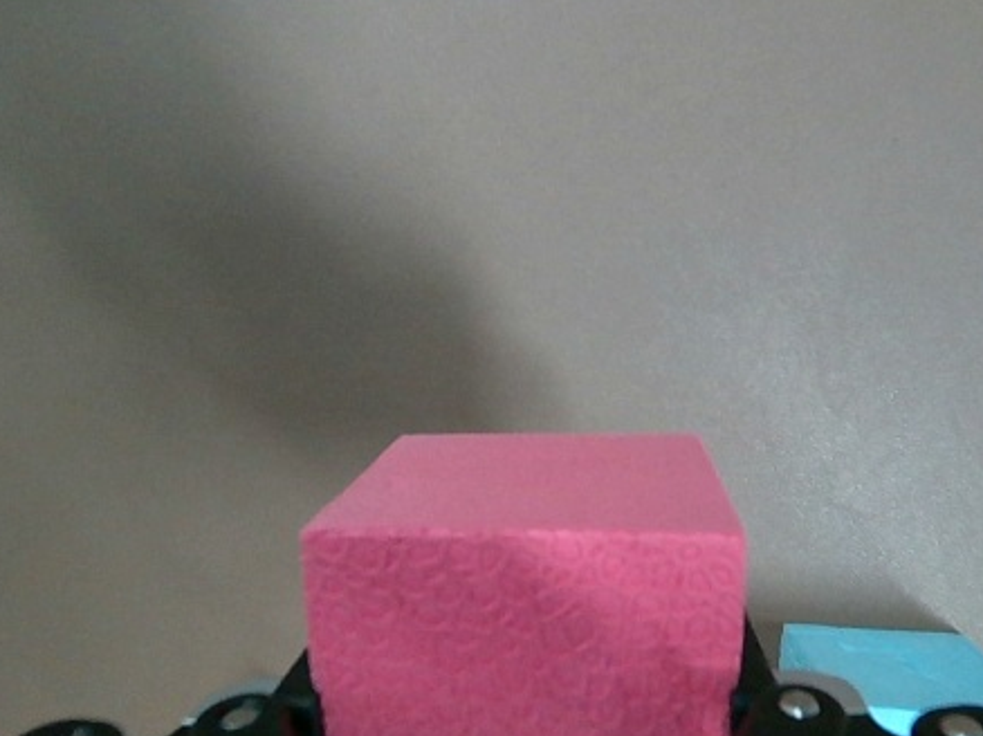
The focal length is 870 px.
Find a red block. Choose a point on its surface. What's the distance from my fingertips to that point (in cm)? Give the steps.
Where the fingertips would meet: pixel (542, 618), depth ≈ 16.4 cm
Red block: pixel (528, 600), depth ≈ 11.2 cm
Ahead = object depth - fingertip depth = 11.2 - 16.4 = -5.2 cm
Right of the fingertips ≈ 0.2 cm
Down from the fingertips ≈ -2.1 cm
Distance = √(ahead² + right² + down²) = √((-5.2)² + 0.2² + (-2.1)²) = 5.6 cm
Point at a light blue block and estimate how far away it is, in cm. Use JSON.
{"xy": [905, 674], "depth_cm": 25.3}
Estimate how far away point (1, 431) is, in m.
0.275
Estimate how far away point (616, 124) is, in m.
0.281
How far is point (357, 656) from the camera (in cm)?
11.4
